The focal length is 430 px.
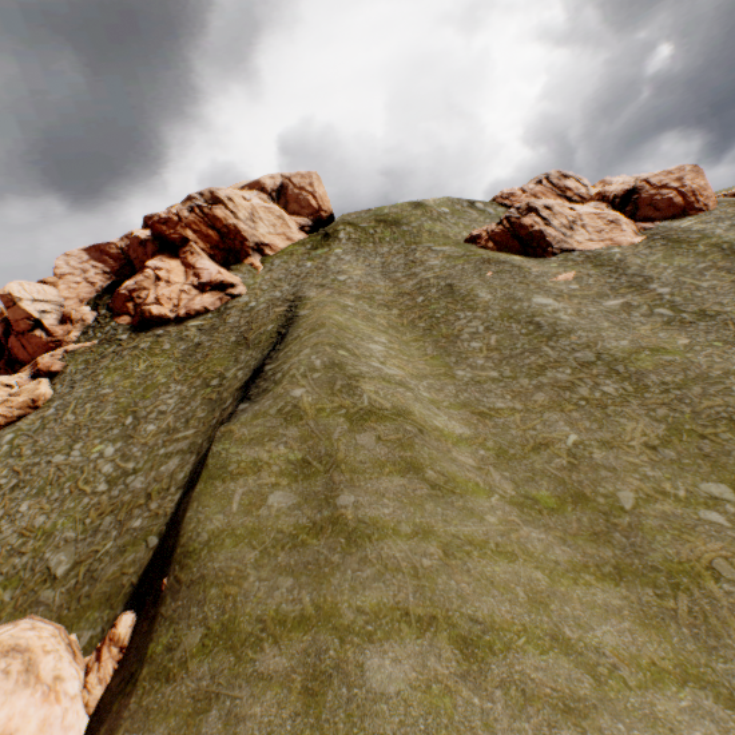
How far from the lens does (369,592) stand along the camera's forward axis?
13101 mm

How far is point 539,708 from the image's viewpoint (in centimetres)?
1017

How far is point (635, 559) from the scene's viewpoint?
576 inches

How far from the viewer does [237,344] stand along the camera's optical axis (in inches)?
1585

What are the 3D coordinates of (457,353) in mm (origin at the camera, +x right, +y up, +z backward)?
(6251, 1013, -29170)

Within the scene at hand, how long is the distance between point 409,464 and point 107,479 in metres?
22.6

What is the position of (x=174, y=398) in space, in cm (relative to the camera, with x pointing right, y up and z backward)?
(-1580, -250, -3620)

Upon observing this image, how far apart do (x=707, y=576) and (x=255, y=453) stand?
1740cm

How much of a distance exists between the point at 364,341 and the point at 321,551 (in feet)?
53.9

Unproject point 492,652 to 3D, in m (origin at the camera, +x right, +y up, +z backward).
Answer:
(3.30, -7.46, -11.36)

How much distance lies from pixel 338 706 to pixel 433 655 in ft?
8.55

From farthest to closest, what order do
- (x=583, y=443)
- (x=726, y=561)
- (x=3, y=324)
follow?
(x=3, y=324) → (x=583, y=443) → (x=726, y=561)

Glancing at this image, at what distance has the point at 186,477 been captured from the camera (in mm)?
26335

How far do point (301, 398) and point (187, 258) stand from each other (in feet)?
129

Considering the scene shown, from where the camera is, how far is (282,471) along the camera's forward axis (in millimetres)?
18515

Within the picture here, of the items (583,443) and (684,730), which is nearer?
(684,730)

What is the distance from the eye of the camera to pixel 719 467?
17139mm

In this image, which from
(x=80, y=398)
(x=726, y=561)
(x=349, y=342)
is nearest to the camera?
(x=726, y=561)

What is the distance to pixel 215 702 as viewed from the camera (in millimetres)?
11483

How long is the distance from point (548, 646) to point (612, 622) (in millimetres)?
2563

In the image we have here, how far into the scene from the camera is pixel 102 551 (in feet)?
79.6

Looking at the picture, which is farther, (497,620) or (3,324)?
(3,324)

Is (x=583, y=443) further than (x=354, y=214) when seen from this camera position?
No
